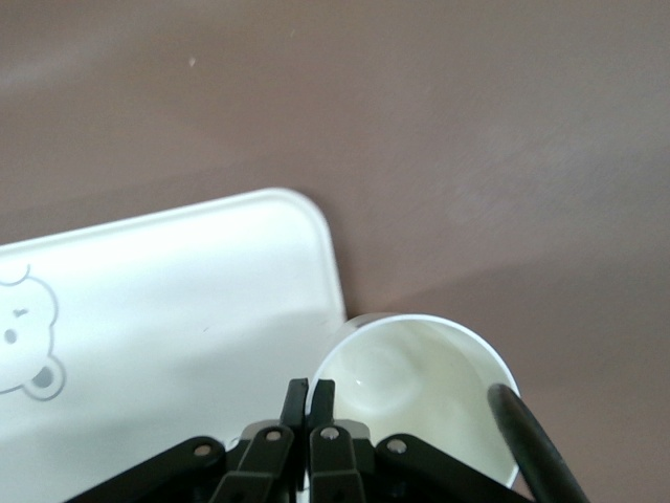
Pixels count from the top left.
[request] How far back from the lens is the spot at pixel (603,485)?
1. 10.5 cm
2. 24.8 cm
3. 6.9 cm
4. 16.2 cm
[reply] 2. 24.8 cm
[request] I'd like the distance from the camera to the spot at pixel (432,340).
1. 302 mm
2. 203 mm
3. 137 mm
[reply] 2. 203 mm
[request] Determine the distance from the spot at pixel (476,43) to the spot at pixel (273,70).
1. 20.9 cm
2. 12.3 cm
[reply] 2. 12.3 cm
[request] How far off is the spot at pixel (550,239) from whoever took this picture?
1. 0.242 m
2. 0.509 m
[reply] 1. 0.242 m
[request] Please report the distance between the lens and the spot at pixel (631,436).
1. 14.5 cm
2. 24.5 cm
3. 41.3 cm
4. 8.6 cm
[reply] 2. 24.5 cm
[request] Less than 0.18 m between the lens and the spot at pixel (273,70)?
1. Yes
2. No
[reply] 2. No
